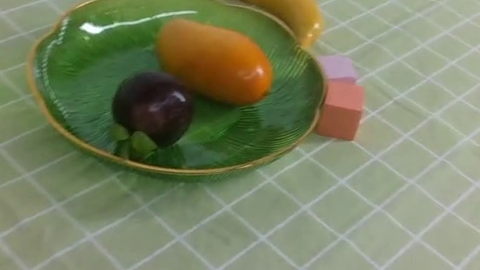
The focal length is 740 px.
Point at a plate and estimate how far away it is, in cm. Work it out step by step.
Location: (96, 50)
Edge pixels: (33, 45), (316, 122)
Size in pixels = √((316 - 33)² + (122 - 45)²) = 293 px
Real size ≈ 24.8 cm
Distance from the camera = focal length × real size / size in pixels = 740 × 24.8 / 293 = 62.6 cm
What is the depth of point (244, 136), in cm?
63.6
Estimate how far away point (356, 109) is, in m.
0.65
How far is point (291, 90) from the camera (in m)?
0.67
